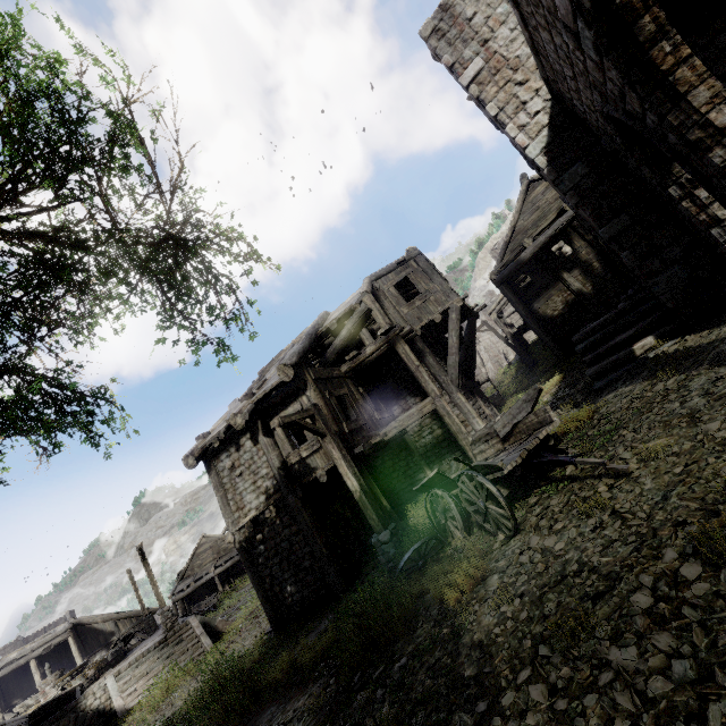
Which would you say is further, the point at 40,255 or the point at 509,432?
the point at 509,432

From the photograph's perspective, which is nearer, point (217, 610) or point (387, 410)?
point (387, 410)

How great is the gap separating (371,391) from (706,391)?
10.4 metres

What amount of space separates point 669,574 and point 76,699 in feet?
76.0

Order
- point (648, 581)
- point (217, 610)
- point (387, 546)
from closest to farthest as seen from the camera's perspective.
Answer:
point (648, 581) < point (387, 546) < point (217, 610)

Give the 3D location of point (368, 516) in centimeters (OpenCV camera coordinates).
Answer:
(12, 373, 881)

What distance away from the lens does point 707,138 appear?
13.8 ft

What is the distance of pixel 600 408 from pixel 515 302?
37.8 ft

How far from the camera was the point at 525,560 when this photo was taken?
474 centimetres

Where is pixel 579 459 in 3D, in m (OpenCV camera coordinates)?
(3.19, 1.43, 5.36)

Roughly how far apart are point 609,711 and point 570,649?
0.68m

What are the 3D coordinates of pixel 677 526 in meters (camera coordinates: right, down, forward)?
(3.02, 1.57, 3.48)

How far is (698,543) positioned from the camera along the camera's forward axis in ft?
10.3

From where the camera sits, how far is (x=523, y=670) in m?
3.23

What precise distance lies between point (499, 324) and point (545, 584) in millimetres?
27875

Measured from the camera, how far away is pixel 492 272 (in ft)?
62.0

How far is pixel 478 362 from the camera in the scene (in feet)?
138

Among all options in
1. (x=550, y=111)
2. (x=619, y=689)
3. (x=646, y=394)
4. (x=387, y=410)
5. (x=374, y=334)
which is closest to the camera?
(x=619, y=689)

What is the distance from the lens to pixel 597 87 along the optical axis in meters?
5.86

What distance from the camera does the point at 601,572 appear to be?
3652 mm

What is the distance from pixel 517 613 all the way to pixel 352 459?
6.48 m

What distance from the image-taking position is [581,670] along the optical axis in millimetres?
2861

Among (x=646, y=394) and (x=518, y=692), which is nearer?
(x=518, y=692)
